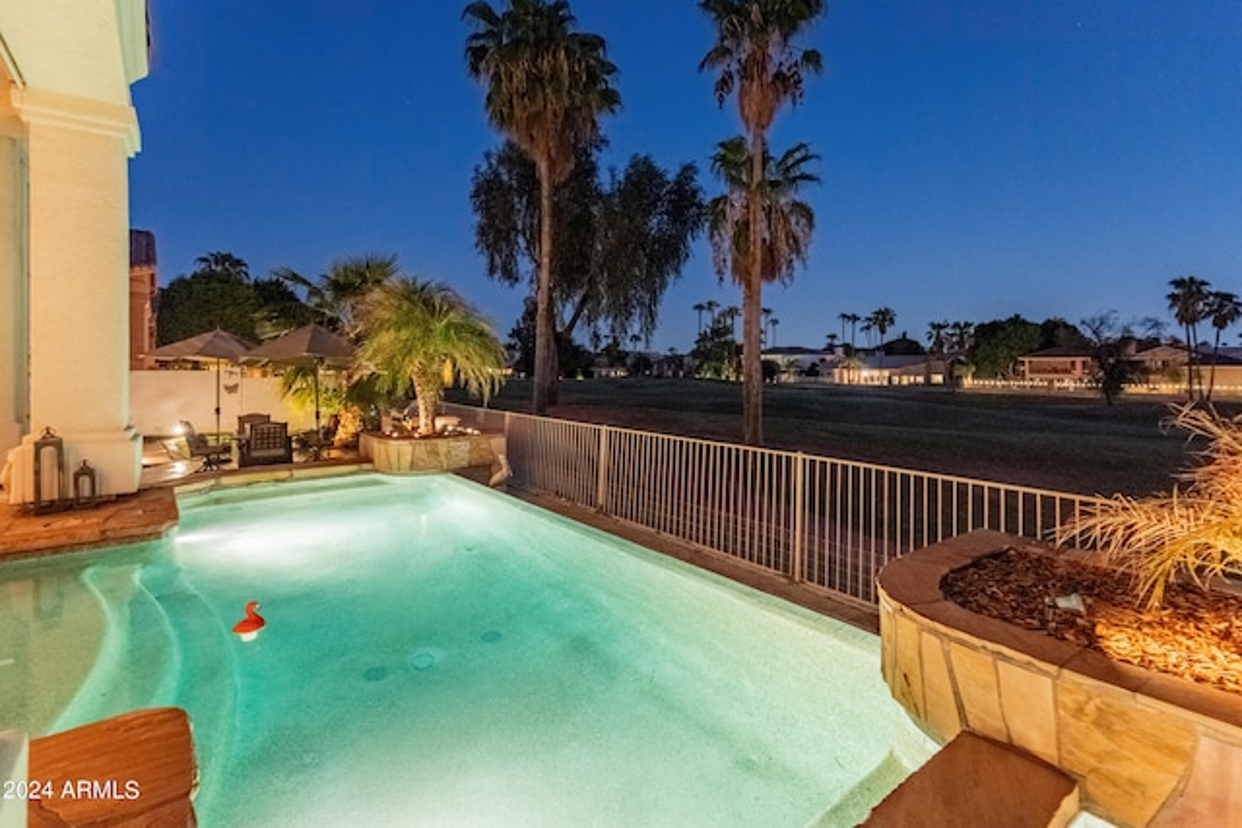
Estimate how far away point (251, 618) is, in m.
4.83
